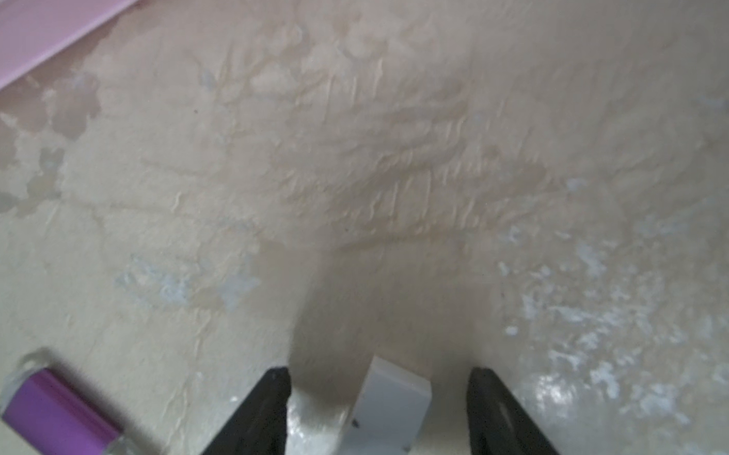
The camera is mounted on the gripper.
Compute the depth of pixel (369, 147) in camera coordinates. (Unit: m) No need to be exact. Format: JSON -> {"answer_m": 0.10}
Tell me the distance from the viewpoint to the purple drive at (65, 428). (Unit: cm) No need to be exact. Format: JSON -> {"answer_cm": 11}
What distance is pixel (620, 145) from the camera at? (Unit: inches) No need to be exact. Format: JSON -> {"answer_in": 3}
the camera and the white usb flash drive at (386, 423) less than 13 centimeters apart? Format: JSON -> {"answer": true}
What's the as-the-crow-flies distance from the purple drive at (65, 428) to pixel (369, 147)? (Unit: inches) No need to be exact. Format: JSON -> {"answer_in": 5}
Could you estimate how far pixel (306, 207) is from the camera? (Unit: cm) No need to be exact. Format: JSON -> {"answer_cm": 10}
